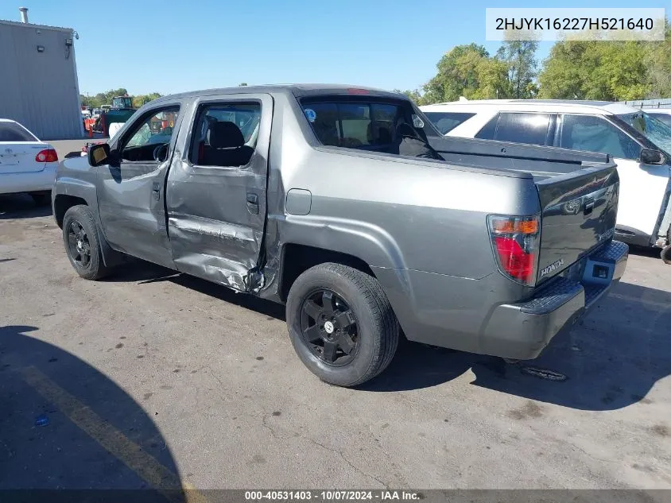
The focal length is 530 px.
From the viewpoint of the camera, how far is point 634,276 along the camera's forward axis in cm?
586

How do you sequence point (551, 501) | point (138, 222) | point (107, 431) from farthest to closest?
point (138, 222) → point (107, 431) → point (551, 501)

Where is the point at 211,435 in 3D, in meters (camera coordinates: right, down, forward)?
(-0.70, 1.04, 2.98)

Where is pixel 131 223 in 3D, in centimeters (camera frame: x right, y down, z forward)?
(-183, -25, 474)

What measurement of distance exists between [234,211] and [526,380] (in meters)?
2.36

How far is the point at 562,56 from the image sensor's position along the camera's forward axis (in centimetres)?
4505

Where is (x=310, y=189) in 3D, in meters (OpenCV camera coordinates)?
(-0.16, -0.39, 3.35)

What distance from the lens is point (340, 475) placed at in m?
2.66

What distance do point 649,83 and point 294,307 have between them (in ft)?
137

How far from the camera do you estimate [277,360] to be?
12.7 feet

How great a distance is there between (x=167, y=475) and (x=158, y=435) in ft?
1.18

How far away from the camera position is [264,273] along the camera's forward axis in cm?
375

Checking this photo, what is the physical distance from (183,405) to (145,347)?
3.22ft

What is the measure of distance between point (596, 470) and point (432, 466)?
0.84 meters

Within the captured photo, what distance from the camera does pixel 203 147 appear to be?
418 cm

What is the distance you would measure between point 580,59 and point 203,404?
48.6 m

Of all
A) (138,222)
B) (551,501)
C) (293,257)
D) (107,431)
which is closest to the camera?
(551,501)

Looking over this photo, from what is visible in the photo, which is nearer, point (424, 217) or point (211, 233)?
point (424, 217)

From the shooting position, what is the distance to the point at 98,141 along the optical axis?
2413 cm

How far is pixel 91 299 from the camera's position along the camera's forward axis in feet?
16.9

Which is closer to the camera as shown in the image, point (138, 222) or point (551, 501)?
point (551, 501)

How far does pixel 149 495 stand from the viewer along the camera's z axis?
8.31ft

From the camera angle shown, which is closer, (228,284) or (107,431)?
(107,431)
